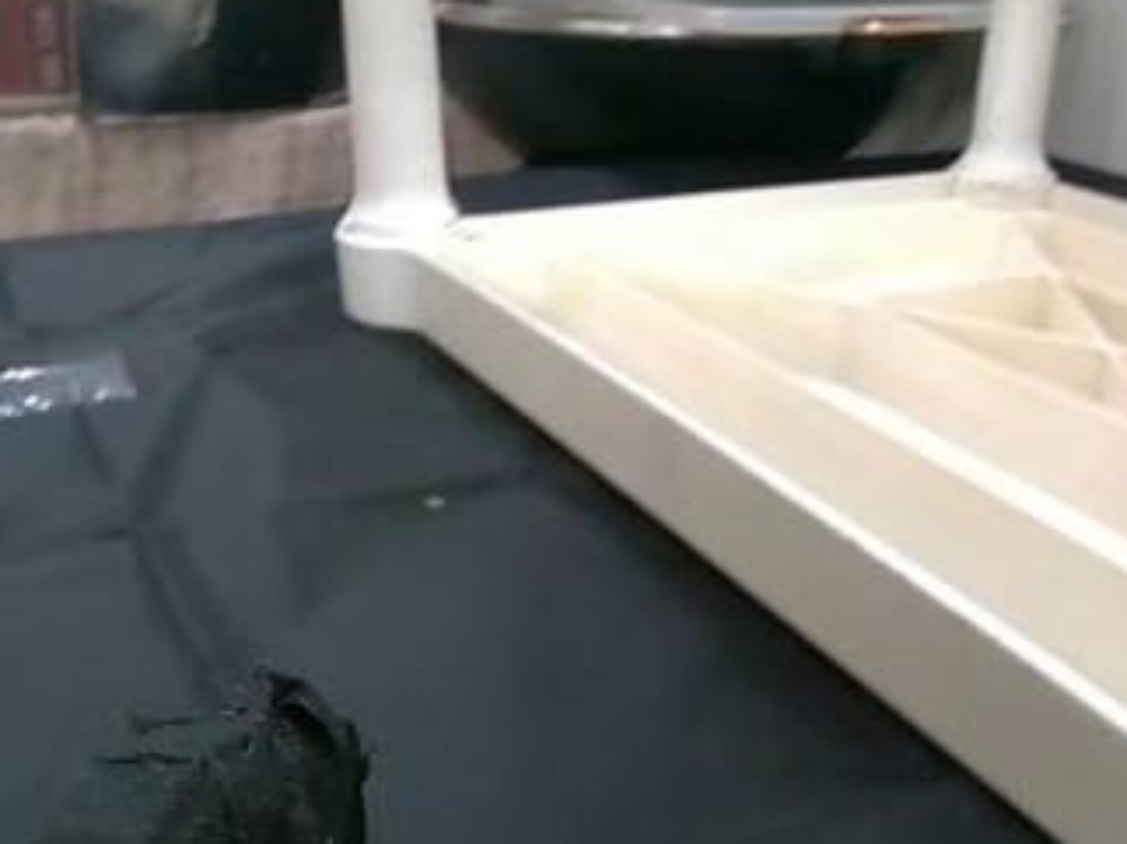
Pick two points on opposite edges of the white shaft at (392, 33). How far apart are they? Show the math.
Physical span ≈ 3.5 cm
Opposite edges: (345, 35), (432, 33)
Span in the image = √((432 - 345)² + (35 - 33)²) = 87 px
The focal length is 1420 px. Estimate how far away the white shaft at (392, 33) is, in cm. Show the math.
Depth = focal length · physical span / span in the image = 1420 · 3.5 / 87 = 57.1 cm
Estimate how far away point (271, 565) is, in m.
0.398
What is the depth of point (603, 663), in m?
0.359
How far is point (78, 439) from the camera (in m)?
0.469
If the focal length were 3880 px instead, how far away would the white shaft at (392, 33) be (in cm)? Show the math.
Depth = focal length · physical span / span in the image = 3880 · 3.5 / 87 = 156.1 cm
